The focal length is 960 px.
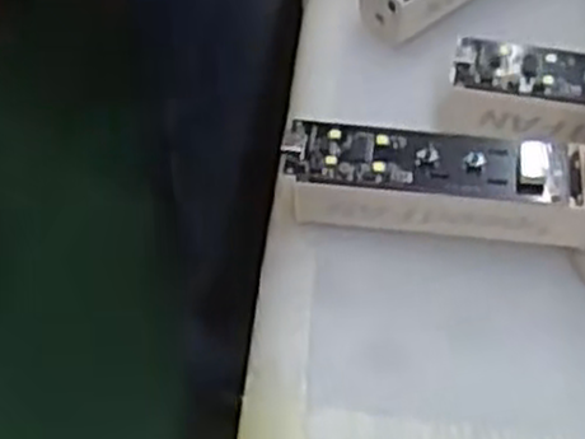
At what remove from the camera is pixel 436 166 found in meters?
0.332

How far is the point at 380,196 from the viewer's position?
0.336 meters

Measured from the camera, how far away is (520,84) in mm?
358

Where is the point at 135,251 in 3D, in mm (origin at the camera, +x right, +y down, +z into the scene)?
(-210, 42, 1274)

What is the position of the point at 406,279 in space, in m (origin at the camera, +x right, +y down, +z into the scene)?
(0.040, 0.021, 0.364)

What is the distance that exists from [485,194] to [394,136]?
0.035 metres

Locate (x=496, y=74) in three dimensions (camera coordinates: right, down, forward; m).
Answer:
(0.073, -0.054, 0.361)

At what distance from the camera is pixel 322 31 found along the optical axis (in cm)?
42.9

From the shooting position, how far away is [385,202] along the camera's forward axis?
0.339 meters

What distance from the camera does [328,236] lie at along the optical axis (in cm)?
36.1

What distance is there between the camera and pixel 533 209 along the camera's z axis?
1.087 feet

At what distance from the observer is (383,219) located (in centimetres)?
34.9

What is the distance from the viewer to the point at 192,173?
34.51 inches
